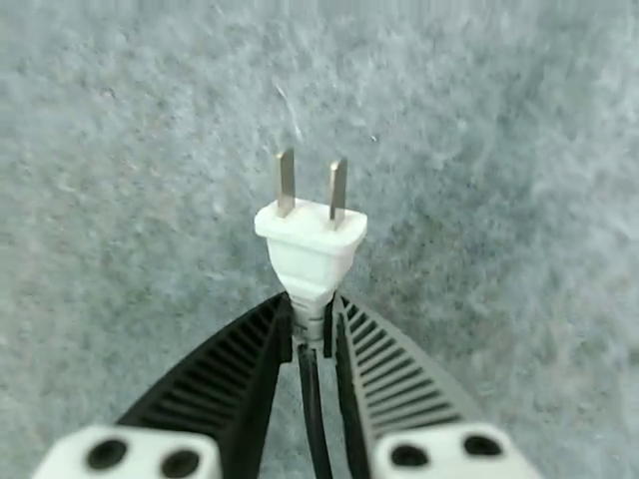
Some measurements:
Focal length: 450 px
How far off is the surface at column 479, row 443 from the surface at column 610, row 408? ~9.7 centimetres.
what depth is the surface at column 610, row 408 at ~14.3 centimetres.
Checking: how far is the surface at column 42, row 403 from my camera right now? ~17.5 centimetres.
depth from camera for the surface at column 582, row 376 ~14.1 centimetres.
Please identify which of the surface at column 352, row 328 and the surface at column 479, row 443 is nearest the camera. The surface at column 479, row 443.
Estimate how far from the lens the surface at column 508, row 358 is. ~14.1 centimetres.
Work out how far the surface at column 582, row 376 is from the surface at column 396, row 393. ~8.6 centimetres.
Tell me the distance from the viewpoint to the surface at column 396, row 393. ~8.9 centimetres.
